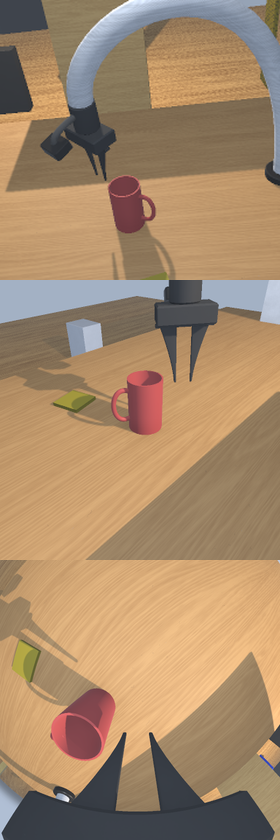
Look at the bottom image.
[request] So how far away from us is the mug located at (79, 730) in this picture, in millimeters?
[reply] approx. 204 mm
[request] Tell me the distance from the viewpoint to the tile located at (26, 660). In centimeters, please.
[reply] approx. 19.8 cm
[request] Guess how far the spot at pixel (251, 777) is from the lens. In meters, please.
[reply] approx. 0.642 m
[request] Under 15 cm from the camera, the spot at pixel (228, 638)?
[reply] no
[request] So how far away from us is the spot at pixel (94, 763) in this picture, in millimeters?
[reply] approx. 298 mm
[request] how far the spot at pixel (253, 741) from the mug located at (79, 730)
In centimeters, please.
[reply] approx. 52.7 cm
